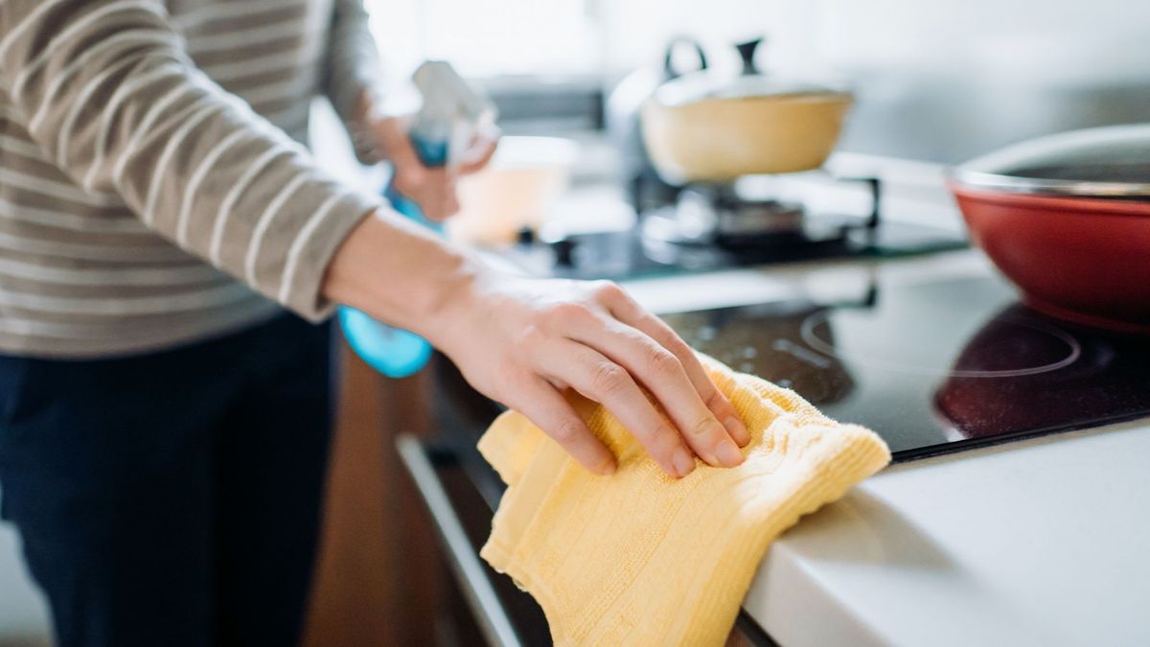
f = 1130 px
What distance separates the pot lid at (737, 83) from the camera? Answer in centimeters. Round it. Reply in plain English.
The depth of the pot lid at (737, 83) is 112 cm.
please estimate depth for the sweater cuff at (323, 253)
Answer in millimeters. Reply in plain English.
The range from the camera to the sweater cuff at (323, 253) is 701 mm.
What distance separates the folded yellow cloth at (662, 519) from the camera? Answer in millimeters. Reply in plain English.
The folded yellow cloth at (662, 519) lies at roughly 597 mm from the camera.
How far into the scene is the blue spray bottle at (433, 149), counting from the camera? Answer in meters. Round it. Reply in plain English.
The blue spray bottle at (433, 149) sits 1.03 m from the camera.
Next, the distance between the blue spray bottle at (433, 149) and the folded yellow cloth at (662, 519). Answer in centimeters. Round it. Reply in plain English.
The direct distance between the blue spray bottle at (433, 149) and the folded yellow cloth at (662, 519) works out to 54 cm.
